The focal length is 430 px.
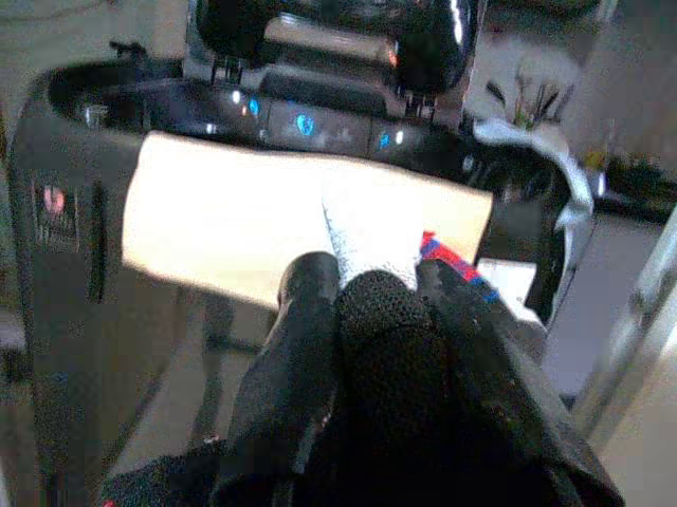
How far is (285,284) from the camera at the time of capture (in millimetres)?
83

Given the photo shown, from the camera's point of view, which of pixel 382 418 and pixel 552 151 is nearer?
pixel 382 418

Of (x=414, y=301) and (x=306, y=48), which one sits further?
(x=306, y=48)

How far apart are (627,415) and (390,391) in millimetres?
417

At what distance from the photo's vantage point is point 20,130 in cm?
32.5

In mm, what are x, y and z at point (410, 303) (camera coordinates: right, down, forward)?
(12, 9, 72)

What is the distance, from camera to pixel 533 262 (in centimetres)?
34.4

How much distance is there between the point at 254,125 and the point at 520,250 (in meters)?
0.467

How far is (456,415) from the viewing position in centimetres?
6.2

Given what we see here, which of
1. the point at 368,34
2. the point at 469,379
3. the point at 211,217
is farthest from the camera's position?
the point at 368,34

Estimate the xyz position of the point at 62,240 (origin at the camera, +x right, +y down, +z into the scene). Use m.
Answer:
(-0.226, -0.008, 0.347)

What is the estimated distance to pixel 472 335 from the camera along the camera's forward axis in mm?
66

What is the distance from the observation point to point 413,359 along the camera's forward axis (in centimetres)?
6.5

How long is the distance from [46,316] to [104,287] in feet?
0.226

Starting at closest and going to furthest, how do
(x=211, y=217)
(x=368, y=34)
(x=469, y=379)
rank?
(x=469, y=379), (x=211, y=217), (x=368, y=34)

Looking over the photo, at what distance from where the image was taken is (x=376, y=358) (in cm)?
6.5

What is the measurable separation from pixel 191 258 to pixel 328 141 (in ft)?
1.309

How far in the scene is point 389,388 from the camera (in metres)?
0.064

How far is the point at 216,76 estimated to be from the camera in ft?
2.130

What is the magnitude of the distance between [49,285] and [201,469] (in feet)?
1.237

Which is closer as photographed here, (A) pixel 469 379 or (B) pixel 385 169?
(A) pixel 469 379

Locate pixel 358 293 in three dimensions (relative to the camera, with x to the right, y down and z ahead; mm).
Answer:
(3, 8, 75)

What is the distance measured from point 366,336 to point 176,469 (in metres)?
0.037
